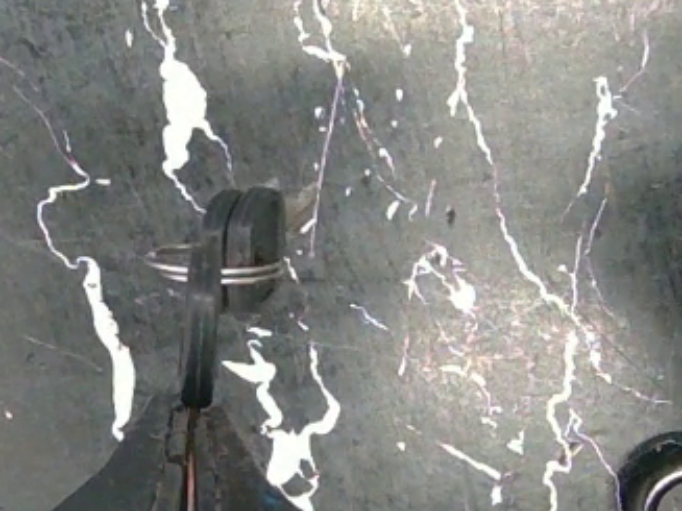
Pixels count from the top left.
What depth would a depth sensor at the camera report for the key located at (234, 238)? I need it in metres.
0.139
What depth would a depth sensor at the camera report for the spot at (80, 249)? I need it in metres.
0.233
What depth would a depth sensor at the camera report for the spot at (240, 182)? I need it in metres.
0.229
What depth would a depth sensor at the camera report for the spot at (232, 376)? I need it in metres.
0.239
